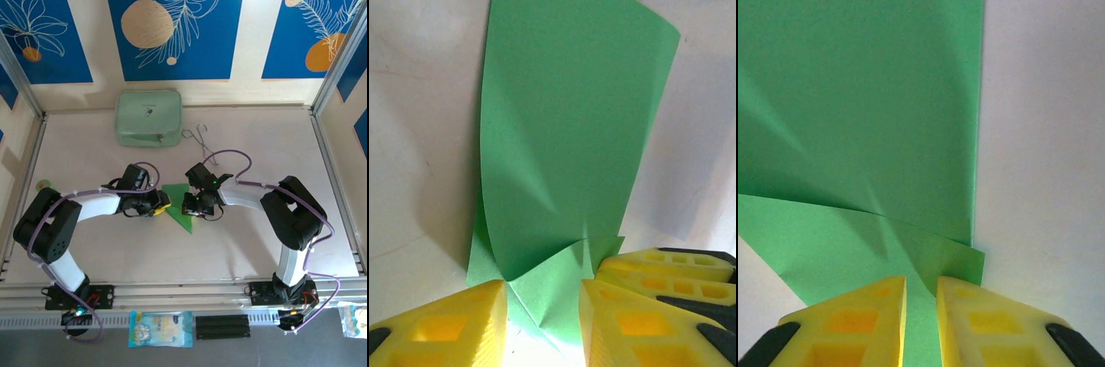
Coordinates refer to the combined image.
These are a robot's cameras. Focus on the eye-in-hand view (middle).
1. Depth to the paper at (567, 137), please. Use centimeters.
11.1 centimeters
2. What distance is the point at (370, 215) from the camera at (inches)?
2.8 inches
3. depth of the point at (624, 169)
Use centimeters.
14.8 centimeters
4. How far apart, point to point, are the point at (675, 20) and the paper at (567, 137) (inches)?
3.1 inches
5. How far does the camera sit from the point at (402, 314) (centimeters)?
6.8 centimeters
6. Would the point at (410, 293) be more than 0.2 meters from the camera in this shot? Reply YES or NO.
NO
